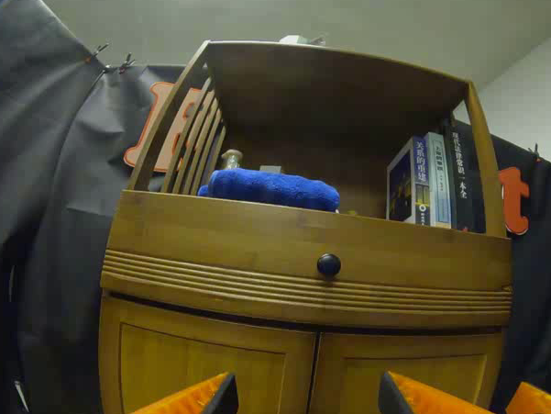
camera to the point at [397, 245] distance pls
No need to be exact.
30cm
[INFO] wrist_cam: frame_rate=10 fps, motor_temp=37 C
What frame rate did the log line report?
10 fps
closest to cam between the wooden shoe cabinet @ [311, 272] and the blue folded cloth @ [272, 187]?
the wooden shoe cabinet
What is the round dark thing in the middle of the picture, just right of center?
It is the knob on the front of the wooden drawer.
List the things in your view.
I can see a wooden cabinet, a blue towel, some books, dark sheeting with orange-red letters, and parts of my orange-tipped gripper.
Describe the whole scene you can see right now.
I'm looking up at a wooden cabinet with an open shelf above a drawer and two doors. The shelf holds some bright blue fabric on the left and a few upright books on the right. Dark sheeting with orange-red lettering hangs behind it, and my orange-tipped gripper shows at the bottom edge.
